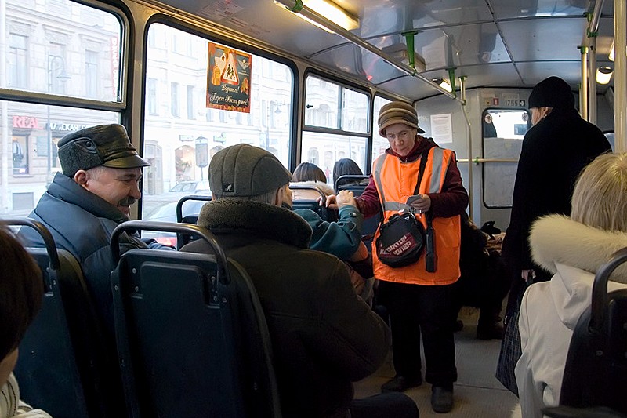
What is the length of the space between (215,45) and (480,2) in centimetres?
172

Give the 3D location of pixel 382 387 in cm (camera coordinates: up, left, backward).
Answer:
(-99, -38, -304)

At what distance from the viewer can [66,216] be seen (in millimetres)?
1756

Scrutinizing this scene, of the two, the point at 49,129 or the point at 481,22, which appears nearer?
the point at 49,129

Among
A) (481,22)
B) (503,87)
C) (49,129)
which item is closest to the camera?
(49,129)

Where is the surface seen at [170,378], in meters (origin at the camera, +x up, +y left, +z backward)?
(-0.45, 0.38, -1.47)

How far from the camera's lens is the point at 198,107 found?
347cm

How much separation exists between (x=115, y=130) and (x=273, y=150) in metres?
2.39

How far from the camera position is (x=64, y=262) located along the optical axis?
1.56 meters

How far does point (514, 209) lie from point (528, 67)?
12.5 ft

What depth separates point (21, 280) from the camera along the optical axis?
27.2 inches

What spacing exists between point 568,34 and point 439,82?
1.84 metres

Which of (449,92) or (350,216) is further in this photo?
(449,92)

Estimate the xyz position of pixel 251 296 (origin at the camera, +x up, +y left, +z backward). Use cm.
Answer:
(-20, 15, -129)

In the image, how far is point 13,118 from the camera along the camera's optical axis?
96.0 inches

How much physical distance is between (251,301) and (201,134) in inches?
95.2

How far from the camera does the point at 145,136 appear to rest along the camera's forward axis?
3.08 m

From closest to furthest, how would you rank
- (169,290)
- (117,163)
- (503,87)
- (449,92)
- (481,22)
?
1. (169,290)
2. (117,163)
3. (481,22)
4. (449,92)
5. (503,87)

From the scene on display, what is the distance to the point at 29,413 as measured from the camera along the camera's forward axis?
1153 millimetres

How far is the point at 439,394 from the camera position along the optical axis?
9.21 ft

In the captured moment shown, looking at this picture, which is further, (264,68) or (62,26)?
(264,68)

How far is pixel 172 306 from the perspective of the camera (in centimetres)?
140

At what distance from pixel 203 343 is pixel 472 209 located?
6220 mm
